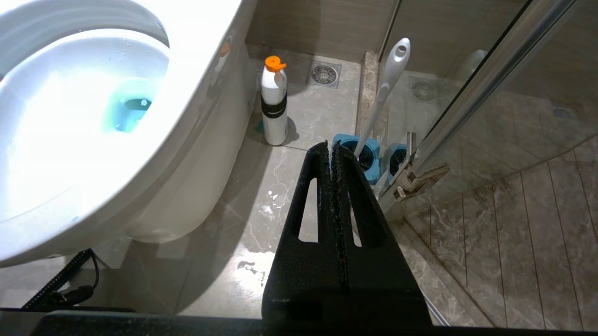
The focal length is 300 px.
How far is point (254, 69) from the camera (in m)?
0.908
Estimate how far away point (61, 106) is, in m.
0.537
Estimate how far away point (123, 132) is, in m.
0.576
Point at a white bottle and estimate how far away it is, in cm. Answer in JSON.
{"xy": [273, 75], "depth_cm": 61.3}
